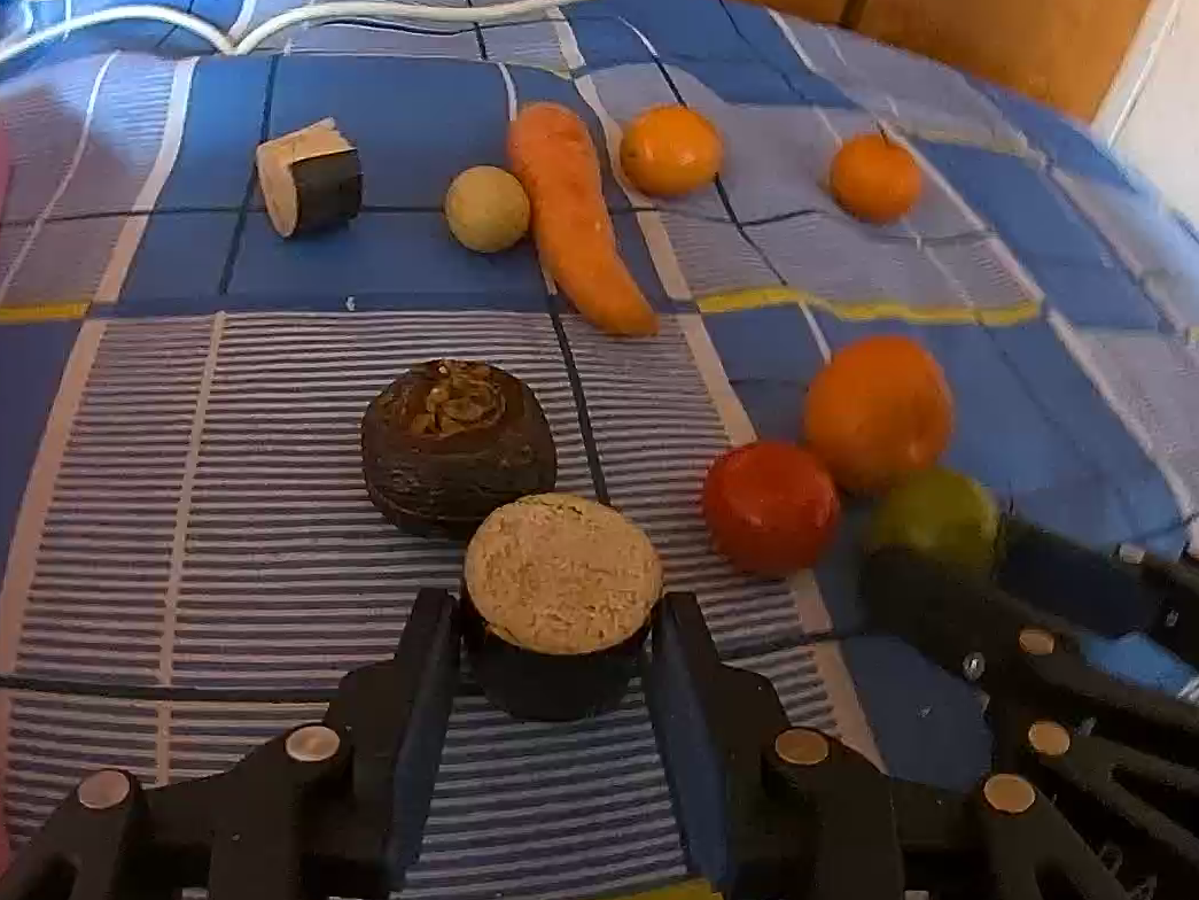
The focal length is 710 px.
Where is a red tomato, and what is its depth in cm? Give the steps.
Location: (765, 503)
Opposite edges: (750, 444), (792, 572)
Apparent span = √((792 − 750)² + (572 − 444)²) = 135 px
Real span ≈ 2.9 cm
Depth = focal length × real span / apparent span = 710 × 2.9 / 135 = 15.3 cm
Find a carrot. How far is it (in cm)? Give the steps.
Location: (549, 145)
Opposite edges: (535, 240), (607, 213)
Apparent span = √((607 − 535)² + (240 − 213)²) = 77 px
Real span ≈ 2.3 cm
Depth = focal length × real span / apparent span = 710 × 2.3 / 77 = 21.2 cm
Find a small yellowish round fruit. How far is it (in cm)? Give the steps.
Location: (485, 202)
Opposite edges: (444, 210), (529, 210)
Apparent span = 529 − 444 = 85 px
Real span ≈ 2.5 cm
Depth = focal length × real span / apparent span = 710 × 2.5 / 85 = 20.9 cm
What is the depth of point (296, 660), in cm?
12.1
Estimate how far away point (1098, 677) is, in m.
0.081
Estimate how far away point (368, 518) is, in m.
0.145
